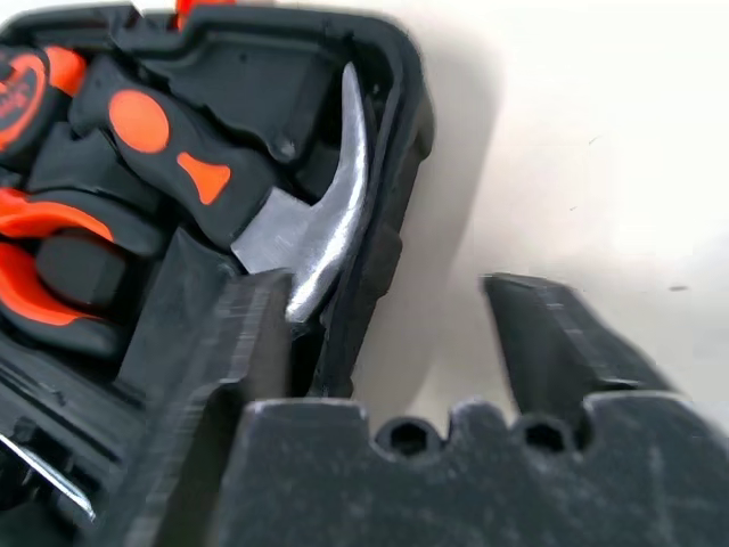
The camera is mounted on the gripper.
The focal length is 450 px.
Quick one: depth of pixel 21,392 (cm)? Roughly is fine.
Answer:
15 centimeters
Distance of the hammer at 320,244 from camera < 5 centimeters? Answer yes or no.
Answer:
no
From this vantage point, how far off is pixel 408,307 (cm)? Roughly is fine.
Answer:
13 centimeters
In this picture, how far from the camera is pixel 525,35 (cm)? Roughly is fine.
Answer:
13 centimeters
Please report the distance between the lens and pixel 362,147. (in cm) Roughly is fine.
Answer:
12 centimeters
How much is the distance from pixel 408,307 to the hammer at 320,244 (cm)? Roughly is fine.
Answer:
3 centimeters
